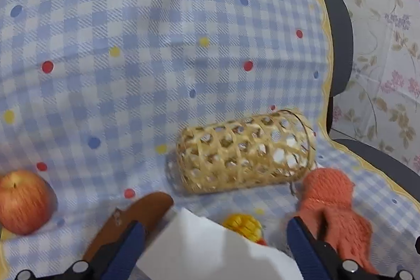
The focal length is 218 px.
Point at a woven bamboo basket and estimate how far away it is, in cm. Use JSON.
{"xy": [244, 155], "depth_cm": 21.4}
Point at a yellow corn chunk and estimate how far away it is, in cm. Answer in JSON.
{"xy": [244, 227], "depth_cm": 19.2}
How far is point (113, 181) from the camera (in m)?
0.252
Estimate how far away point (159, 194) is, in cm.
19.7
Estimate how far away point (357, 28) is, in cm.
39.4
